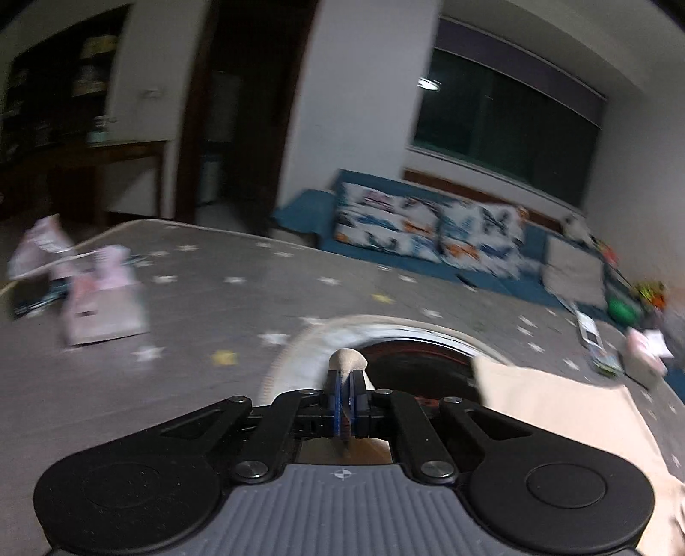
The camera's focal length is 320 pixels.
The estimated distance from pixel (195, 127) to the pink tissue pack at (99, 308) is 2.33 m.
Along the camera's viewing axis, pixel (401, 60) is 1.62 m out.
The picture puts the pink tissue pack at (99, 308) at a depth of 0.23 m.
